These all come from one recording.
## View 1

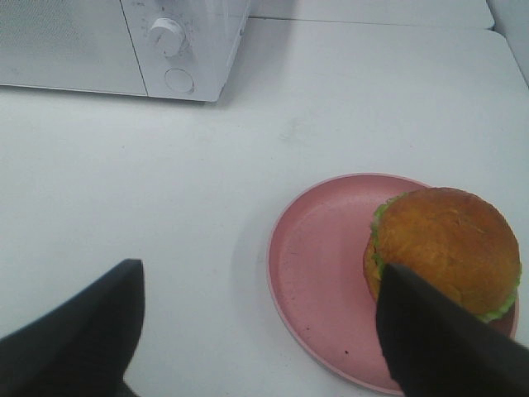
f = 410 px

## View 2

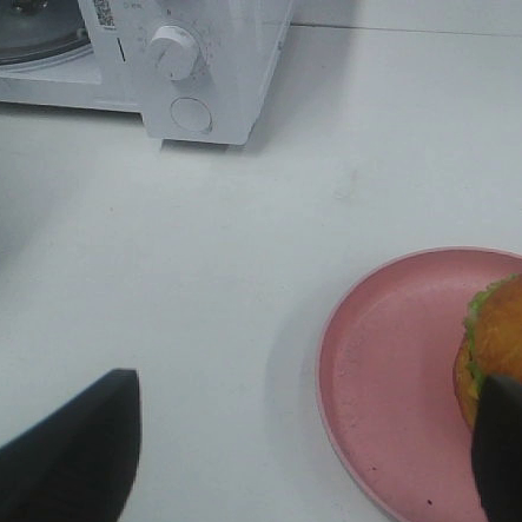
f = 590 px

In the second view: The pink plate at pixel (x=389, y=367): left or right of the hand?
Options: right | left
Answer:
right
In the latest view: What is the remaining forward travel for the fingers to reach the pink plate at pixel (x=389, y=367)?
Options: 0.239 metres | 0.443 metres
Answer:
0.239 metres
